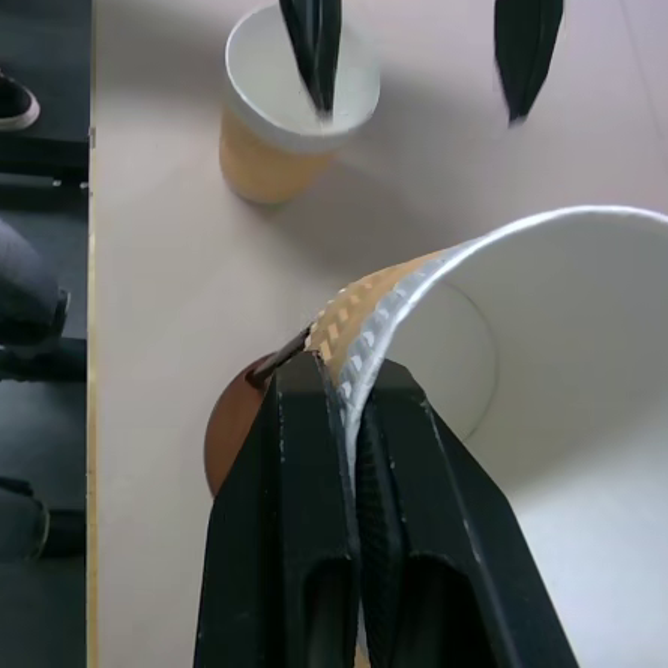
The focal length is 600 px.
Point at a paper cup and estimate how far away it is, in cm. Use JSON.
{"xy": [278, 143], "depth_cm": 26.7}
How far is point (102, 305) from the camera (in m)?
0.304
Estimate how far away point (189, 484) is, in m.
0.291
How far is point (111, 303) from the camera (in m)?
0.305
